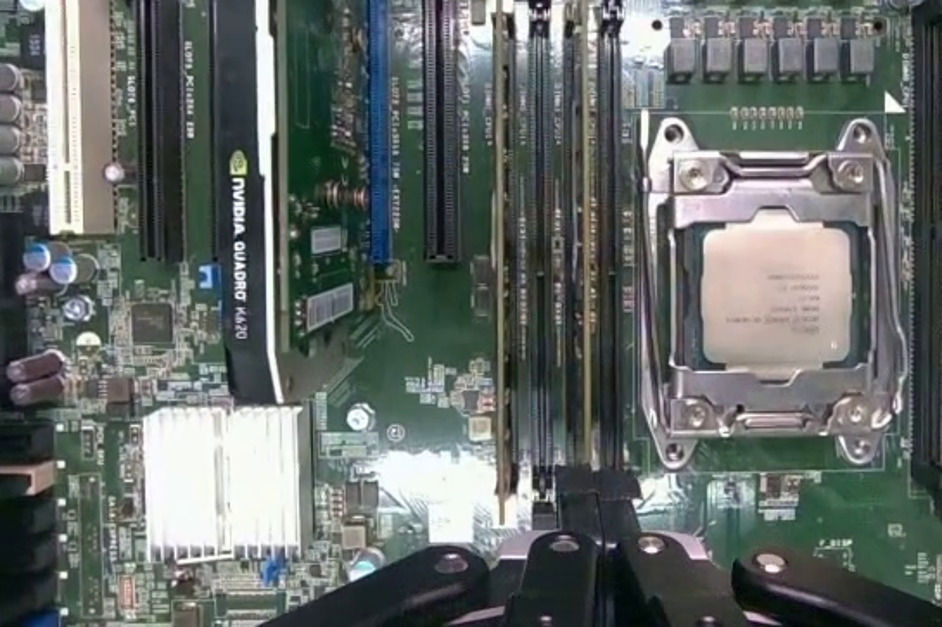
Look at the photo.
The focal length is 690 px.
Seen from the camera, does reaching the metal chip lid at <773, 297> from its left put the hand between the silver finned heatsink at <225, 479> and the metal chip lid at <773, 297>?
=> Yes
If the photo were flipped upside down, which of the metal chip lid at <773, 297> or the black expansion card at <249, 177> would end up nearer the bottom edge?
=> The black expansion card
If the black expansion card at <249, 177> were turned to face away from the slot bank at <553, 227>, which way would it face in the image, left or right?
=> Left
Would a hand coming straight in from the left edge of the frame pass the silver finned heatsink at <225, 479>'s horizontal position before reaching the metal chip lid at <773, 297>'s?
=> Yes
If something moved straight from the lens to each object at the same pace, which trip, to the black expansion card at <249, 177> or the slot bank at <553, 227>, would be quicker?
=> The black expansion card
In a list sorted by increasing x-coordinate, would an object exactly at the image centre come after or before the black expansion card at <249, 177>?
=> After
